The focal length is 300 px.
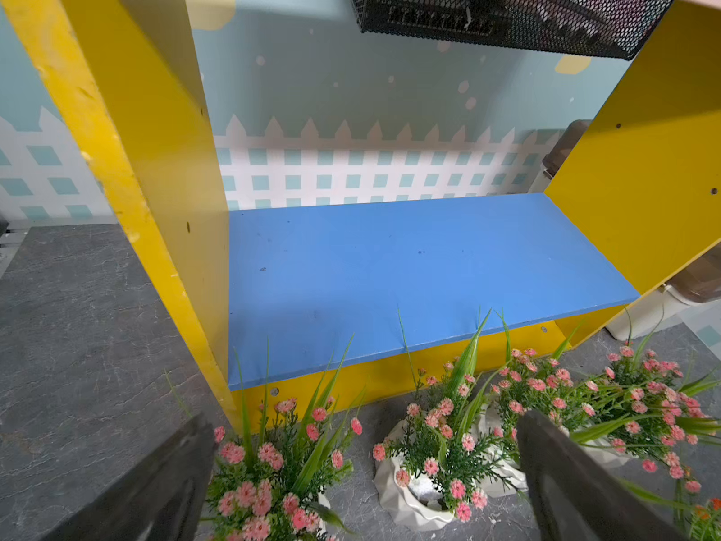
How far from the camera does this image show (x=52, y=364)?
36.2cm

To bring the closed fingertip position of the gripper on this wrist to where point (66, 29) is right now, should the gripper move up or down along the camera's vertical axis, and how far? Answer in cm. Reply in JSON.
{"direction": "up", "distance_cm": 10.4}

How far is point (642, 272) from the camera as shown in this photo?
0.379 metres

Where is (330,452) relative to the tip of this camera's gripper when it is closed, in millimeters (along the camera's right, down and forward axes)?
(-22, 73, 121)

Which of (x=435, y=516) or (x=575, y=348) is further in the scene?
(x=575, y=348)

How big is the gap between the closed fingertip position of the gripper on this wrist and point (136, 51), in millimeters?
154

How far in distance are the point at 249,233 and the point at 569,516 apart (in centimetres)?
33.6

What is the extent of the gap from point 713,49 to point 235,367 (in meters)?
0.545

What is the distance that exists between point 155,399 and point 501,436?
0.367 metres

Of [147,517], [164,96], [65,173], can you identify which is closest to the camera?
[147,517]

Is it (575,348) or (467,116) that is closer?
(575,348)

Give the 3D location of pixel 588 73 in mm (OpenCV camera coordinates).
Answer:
(451, -364, 581)

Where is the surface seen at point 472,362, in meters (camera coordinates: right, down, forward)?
(0.108, 0.082, 0.292)

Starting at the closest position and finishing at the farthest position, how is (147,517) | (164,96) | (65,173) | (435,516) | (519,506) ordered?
(147,517) → (164,96) → (435,516) → (519,506) → (65,173)

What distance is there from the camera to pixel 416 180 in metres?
0.663

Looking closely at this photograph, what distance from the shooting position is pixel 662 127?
13.48 inches

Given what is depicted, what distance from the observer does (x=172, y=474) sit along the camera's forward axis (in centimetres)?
7.7

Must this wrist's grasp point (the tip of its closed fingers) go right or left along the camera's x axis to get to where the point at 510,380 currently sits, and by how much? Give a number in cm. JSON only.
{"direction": "right", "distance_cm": 13.7}

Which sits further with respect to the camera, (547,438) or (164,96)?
(164,96)

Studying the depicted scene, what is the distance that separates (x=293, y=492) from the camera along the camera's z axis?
217 millimetres

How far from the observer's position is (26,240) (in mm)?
459

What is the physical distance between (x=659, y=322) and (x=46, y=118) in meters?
0.935

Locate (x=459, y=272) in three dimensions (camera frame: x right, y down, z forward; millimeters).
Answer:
(118, 2, 358)

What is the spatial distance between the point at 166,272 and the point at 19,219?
0.600m

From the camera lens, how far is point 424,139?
0.594 m

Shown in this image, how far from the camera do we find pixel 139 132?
111 millimetres

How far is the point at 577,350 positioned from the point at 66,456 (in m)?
0.678
